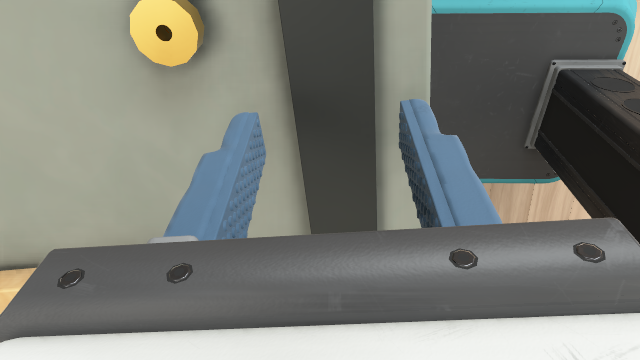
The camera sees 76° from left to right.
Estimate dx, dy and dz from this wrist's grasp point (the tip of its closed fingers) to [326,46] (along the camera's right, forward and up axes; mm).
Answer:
(-1, 11, 36)

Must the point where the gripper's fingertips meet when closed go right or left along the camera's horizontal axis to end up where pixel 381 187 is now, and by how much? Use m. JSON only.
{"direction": "right", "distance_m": 0.030}

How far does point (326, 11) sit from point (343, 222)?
11.3 cm

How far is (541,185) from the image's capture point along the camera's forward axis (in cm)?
122.0

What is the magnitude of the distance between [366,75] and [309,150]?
0.047 metres

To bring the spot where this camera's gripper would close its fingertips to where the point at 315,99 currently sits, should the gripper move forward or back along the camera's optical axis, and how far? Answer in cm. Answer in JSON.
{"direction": "forward", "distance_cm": 2.5}

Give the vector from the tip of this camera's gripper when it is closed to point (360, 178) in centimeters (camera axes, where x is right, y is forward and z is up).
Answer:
(1.7, 4.9, -2.0)

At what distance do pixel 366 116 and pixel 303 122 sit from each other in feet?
0.098

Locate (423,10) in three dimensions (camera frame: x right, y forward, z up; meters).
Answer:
(0.044, 0.173, 0.072)

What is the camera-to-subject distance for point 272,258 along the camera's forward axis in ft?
0.245

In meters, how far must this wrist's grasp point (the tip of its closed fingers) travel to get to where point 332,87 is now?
0.030

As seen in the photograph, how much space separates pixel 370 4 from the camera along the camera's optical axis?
0.163 metres

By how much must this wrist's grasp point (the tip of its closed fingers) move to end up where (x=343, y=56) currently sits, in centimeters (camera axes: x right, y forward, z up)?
(0.6, 1.3, 3.3)

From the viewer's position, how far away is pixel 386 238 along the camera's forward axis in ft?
0.250

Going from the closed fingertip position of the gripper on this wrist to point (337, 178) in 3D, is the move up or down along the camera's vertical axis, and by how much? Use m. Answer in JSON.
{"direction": "down", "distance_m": 0.020}

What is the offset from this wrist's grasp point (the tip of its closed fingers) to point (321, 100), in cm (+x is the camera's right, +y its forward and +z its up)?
(-0.3, 2.5, 1.6)

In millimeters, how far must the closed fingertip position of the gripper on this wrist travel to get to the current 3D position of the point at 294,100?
34

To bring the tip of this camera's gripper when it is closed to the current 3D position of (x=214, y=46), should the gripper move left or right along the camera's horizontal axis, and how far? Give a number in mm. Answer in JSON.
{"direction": "left", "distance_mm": 52}

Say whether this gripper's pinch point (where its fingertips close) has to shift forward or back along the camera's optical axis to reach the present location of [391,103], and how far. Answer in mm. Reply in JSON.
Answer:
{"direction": "forward", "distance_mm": 36}

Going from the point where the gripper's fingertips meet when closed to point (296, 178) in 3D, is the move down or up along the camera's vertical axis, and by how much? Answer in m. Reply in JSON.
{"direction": "down", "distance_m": 0.020}
